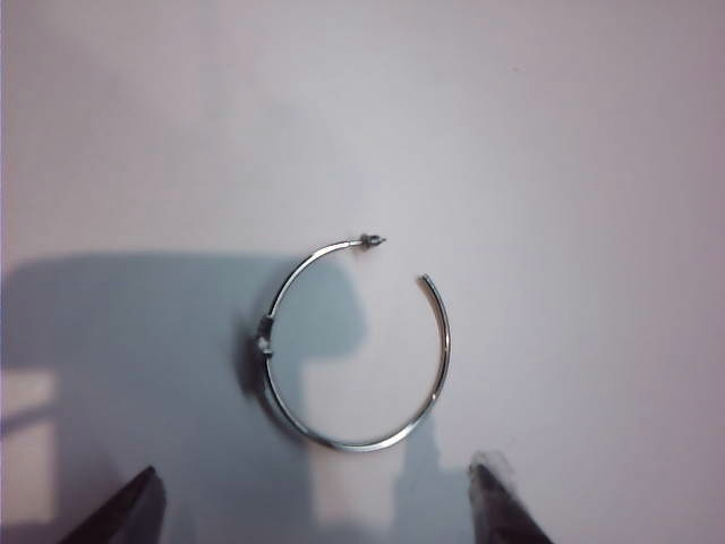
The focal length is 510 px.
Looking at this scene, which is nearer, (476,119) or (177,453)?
(177,453)

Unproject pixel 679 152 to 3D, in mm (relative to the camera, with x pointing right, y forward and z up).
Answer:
(117, 196, 45)

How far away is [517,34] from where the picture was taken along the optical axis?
0.573 ft

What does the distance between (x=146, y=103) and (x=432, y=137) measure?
7.9 centimetres

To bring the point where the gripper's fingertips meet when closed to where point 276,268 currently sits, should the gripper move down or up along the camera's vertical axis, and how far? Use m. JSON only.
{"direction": "up", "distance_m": 0.038}

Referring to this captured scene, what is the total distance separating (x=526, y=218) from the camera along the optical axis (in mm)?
165

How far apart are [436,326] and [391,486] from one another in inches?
1.74

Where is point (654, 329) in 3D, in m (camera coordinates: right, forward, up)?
(0.098, 0.178, -0.020)

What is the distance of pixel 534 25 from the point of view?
178mm

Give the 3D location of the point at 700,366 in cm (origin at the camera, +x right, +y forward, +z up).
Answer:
(11.8, 18.3, -3.4)

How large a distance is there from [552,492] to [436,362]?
0.05 m

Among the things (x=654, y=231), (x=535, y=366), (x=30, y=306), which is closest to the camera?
(x=30, y=306)

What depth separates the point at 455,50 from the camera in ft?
0.54

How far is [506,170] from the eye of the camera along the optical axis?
0.541 feet

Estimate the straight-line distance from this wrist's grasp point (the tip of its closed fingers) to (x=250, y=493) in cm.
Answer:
3.6

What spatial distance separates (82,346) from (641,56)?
0.687ft

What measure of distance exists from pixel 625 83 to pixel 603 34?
0.02 metres

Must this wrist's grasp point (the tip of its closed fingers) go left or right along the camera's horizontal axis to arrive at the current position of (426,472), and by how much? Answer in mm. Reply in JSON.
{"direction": "right", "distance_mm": 24}

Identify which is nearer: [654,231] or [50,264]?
[50,264]

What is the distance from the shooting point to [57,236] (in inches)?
4.55

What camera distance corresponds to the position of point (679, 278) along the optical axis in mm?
186

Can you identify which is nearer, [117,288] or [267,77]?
[117,288]

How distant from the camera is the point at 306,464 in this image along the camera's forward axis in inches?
5.04

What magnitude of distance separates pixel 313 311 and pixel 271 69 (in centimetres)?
6.7

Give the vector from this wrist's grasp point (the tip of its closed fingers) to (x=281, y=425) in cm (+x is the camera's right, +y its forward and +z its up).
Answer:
(-1.3, 3.1, -0.1)

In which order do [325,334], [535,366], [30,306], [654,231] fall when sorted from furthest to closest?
[654,231] → [535,366] → [325,334] → [30,306]

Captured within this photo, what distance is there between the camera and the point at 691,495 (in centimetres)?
17.3
